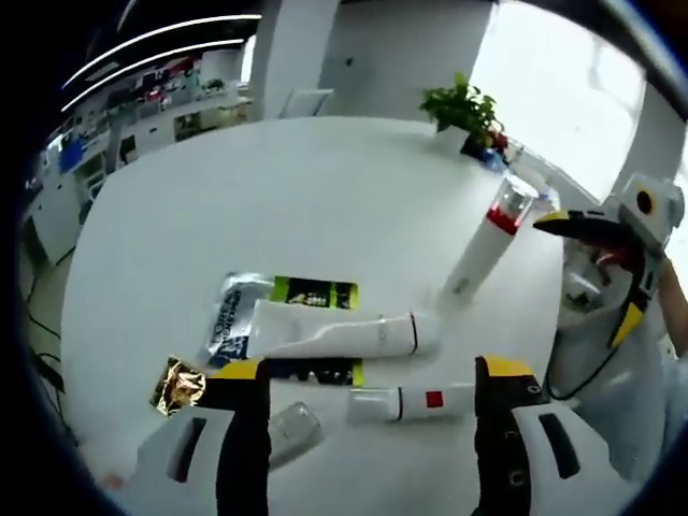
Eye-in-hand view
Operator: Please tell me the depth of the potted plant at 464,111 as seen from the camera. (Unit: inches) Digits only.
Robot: 27.5
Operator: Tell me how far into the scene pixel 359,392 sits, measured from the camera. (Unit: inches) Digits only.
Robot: 6.4
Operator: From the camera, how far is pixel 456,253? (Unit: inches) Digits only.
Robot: 13.7
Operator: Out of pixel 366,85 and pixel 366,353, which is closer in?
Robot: pixel 366,353
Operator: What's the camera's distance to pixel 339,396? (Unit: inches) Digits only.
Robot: 6.8
